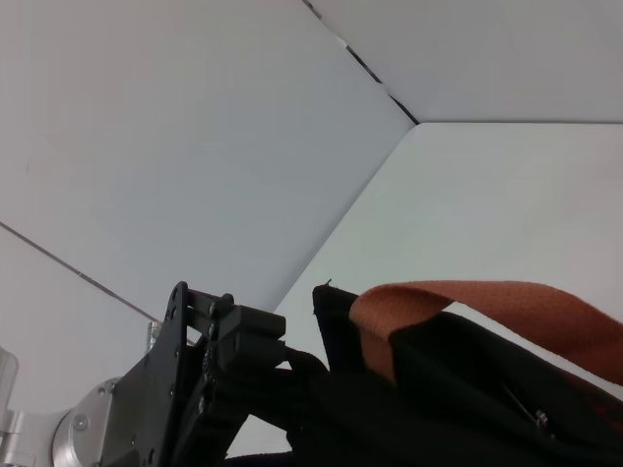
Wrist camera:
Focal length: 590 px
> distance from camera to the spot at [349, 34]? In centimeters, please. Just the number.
70.1
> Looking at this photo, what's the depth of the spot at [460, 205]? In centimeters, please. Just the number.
59.1
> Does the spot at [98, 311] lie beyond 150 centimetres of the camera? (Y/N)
N
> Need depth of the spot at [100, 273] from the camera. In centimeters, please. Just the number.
65.7
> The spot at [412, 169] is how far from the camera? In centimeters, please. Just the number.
70.6
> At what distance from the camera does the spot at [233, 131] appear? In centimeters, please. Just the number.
69.7
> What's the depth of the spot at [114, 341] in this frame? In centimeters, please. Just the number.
67.7
